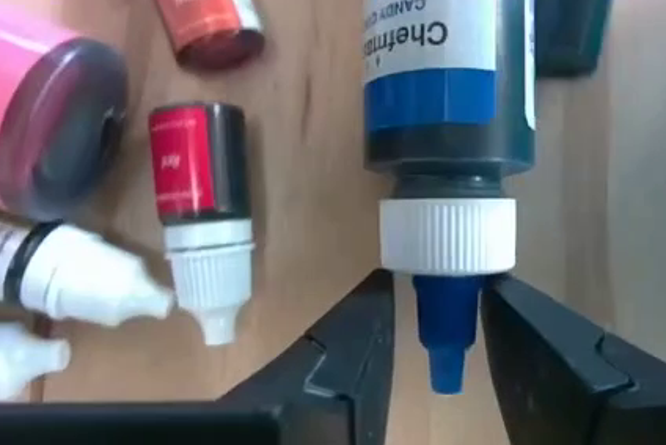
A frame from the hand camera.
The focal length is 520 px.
[request] Which way does the white-capped bottle @ (47,268) travel if it's shoved outward, away from the photo's middle, left or right? Format: JSON
[reply] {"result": "left"}
[request] If a hand at the photo's centre retreats from the cap @ (90,283), does it go right or left? Format: JSON
[reply] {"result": "right"}
